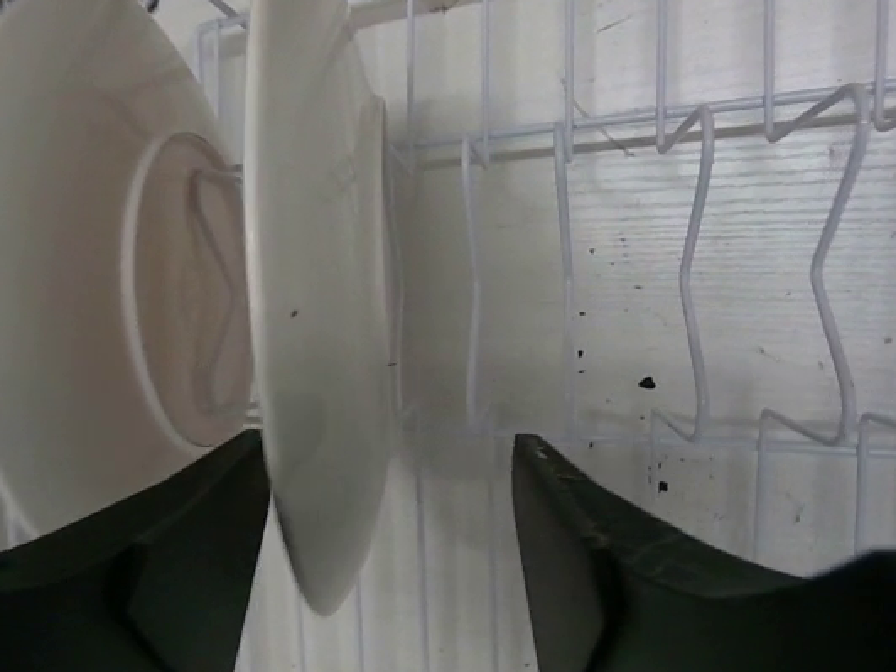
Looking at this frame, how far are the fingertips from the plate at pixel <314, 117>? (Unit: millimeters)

About 72 millimeters straight-line.

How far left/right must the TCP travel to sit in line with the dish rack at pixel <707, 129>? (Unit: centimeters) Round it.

11 centimeters to the right, roughly.

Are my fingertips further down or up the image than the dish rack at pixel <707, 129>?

In the image, the fingertips appear further down.

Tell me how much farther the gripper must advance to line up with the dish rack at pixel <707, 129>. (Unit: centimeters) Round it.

13 centimeters forward.

